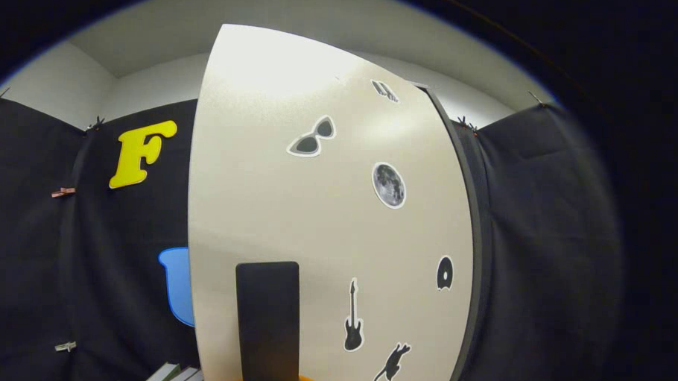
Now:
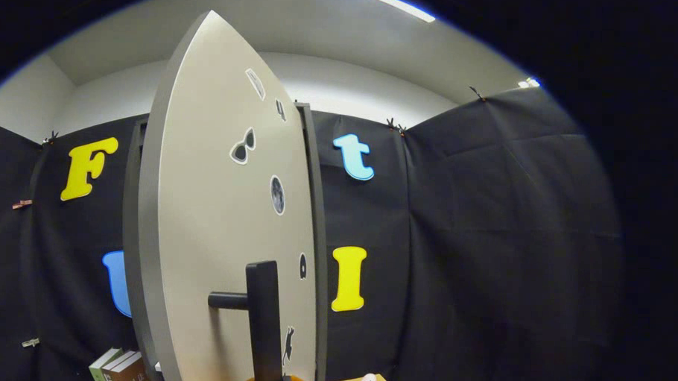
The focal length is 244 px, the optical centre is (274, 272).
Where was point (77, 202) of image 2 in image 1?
[128, 190]
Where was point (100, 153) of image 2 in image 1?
[155, 137]
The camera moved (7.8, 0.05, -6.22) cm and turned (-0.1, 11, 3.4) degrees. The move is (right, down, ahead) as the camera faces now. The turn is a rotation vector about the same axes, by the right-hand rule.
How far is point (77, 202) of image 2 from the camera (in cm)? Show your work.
In image 1: (128, 190)
Lens distortion: too large to triangulate
Depth ≈ 70.4 cm
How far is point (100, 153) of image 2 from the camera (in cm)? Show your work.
In image 1: (155, 137)
Lens distortion: too large to triangulate
Depth ≈ 69.4 cm
